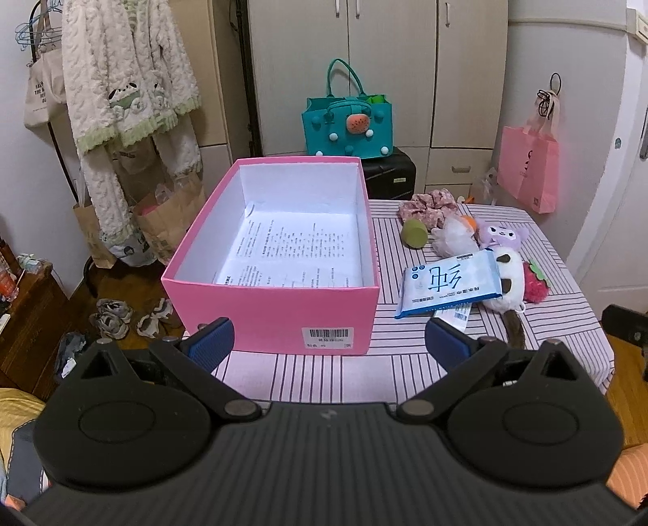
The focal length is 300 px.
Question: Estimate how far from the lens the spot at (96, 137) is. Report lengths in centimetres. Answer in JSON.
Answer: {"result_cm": 59.7}

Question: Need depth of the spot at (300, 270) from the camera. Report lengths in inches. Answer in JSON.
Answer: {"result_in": 16.4}

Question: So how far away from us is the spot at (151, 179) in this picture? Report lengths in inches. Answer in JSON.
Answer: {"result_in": 48.0}

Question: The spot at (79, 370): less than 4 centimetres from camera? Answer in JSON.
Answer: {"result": false}

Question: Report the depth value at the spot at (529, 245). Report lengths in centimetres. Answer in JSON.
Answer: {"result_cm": 45.6}

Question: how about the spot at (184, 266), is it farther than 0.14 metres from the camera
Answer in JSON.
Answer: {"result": true}

